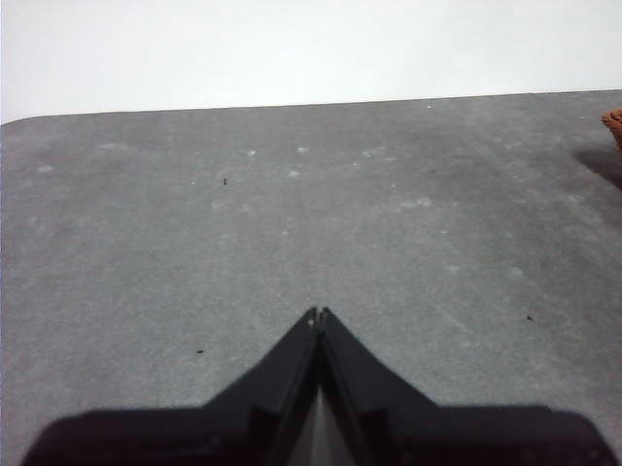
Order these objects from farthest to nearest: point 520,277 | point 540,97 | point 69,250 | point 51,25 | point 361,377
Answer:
point 540,97 → point 51,25 → point 69,250 → point 520,277 → point 361,377

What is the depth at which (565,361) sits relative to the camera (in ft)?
0.876

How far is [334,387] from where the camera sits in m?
0.094

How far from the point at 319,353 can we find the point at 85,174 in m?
0.467

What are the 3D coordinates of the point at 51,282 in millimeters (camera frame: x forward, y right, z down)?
(332, -200, 36)

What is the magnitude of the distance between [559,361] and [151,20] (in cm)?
63.2

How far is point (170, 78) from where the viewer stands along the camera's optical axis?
65.4cm

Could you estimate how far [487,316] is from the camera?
11.82 inches

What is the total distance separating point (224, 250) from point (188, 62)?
40.3 centimetres

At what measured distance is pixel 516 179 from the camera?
18.68 inches

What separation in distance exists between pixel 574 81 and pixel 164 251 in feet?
2.356

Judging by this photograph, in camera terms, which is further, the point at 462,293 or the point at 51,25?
the point at 51,25

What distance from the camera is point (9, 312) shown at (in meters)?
0.305

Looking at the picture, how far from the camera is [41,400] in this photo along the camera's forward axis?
245mm

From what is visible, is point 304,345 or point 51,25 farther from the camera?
point 51,25

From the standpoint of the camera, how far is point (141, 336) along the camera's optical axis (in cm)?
28.6

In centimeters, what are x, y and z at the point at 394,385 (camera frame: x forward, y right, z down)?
(8.6, 1.5, 3.0)
